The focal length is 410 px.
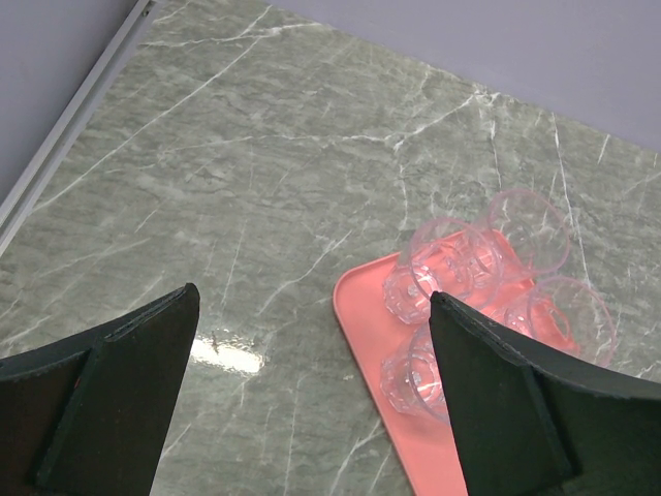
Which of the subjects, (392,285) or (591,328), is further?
(591,328)

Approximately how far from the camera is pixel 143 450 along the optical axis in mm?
108

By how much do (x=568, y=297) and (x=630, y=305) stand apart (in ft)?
0.288

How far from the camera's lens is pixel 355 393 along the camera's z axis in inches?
14.51

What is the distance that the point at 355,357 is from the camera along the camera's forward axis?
1.225ft

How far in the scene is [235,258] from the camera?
39.1cm

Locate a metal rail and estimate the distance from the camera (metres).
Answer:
(72, 114), 0.426 metres

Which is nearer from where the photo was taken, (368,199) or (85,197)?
(85,197)

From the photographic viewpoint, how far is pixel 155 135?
1.381 feet

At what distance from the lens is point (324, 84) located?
0.498m

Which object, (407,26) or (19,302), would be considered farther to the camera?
(407,26)

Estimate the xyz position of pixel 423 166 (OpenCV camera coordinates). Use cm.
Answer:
(11.4, -10.0, 48.4)

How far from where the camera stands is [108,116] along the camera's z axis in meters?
0.417

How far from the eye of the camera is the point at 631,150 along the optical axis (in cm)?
58.0

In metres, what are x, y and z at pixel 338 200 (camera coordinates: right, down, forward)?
(0.010, -0.054, 0.440)

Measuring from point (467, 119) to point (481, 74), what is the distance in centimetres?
7.9

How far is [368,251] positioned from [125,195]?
247 millimetres

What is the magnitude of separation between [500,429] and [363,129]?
1.434 ft

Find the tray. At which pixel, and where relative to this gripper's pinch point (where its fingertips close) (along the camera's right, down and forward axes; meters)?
(413,439), offset (0.082, 0.153, 0.213)
